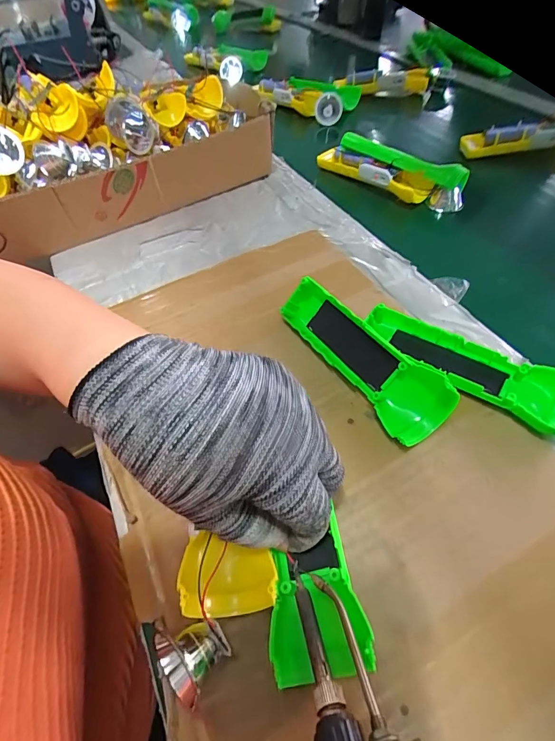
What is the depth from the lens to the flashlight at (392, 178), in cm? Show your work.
Edges: (316, 156), (463, 200)
Physical size parallel to the image plane: about 19.1 cm
Size in pixels = sqrt((463 - 316)^2 + (200 - 156)^2) = 153 px
Focal length: about 370 px
Distance = focal length * physical size / size in pixels = 370 * 19.1 / 153 = 46.2 cm
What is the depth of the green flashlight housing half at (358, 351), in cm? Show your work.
Edges: (281, 306), (442, 424)
Physical size parallel to the image plane: about 15.9 cm
Size in pixels = sqrt((442 - 281)^2 + (424 - 306)^2) = 200 px
Distance = focal length * physical size / size in pixels = 370 * 15.9 / 200 = 29.4 cm
